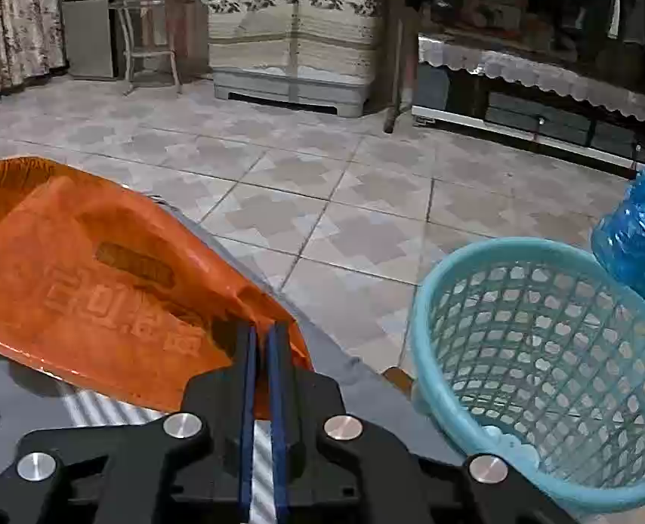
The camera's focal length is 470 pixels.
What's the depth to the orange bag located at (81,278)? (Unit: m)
Estimated at 0.120 m.
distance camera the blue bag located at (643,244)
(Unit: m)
I'd estimate 0.197 m.
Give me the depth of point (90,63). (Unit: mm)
Somewhere near 2313 mm.
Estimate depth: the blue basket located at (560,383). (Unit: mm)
419 mm.
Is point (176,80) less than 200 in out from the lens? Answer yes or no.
yes
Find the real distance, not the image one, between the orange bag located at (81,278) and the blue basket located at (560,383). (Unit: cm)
It's about 44.9 cm.
